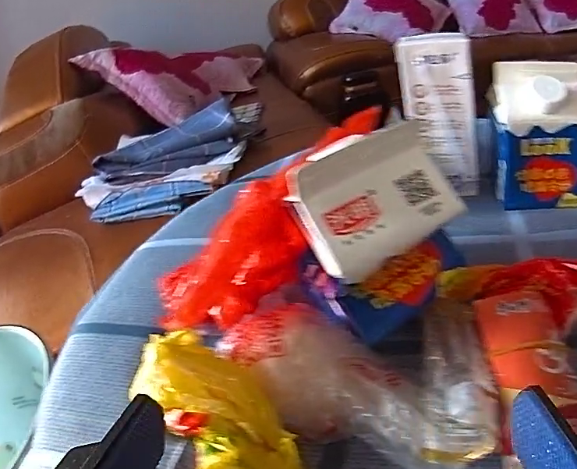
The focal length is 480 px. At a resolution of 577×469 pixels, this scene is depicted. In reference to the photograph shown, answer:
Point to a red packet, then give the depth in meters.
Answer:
[534, 354], 0.191 meters

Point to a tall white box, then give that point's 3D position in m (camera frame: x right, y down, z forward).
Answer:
(436, 104), at (0.111, -0.100, 0.348)

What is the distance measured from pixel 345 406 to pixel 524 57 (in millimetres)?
2102

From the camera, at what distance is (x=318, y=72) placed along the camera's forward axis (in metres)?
1.80

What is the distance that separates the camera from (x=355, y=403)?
198mm

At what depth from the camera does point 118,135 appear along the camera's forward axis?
1.33 meters

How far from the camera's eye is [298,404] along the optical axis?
0.657ft

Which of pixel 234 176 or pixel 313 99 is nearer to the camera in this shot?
pixel 234 176

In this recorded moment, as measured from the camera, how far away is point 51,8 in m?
2.21

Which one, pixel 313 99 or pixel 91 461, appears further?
pixel 313 99

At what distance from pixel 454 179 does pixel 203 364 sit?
0.861 feet

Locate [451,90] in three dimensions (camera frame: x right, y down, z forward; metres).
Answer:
(0.121, -0.110, 0.338)

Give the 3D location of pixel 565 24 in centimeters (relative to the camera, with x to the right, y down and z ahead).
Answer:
(139.7, -111.9, 202.5)

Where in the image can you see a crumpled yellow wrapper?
(229, 440)

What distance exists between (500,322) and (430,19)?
2204 millimetres

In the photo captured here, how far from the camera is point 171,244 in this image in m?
0.39

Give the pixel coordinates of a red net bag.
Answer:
[244, 252]

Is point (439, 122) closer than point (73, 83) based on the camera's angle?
Yes

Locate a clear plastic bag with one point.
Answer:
(400, 410)

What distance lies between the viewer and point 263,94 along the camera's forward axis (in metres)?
1.77

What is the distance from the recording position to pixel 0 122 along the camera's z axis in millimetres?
1316

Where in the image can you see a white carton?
(376,214)

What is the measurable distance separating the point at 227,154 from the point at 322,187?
0.89 meters
